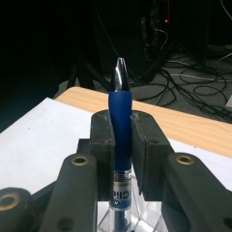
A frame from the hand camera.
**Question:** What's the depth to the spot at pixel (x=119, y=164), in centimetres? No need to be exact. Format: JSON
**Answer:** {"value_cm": 11}

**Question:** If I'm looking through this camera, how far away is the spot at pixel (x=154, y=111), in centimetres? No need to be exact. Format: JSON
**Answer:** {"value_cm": 47}

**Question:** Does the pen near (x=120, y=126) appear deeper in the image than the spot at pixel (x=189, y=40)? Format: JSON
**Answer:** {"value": false}

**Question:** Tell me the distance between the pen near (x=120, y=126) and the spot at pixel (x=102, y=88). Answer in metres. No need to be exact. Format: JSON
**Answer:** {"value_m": 1.64}

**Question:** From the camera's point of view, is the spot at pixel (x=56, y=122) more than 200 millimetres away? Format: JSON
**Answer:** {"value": true}

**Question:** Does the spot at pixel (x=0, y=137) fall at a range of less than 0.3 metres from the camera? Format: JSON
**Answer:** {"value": false}

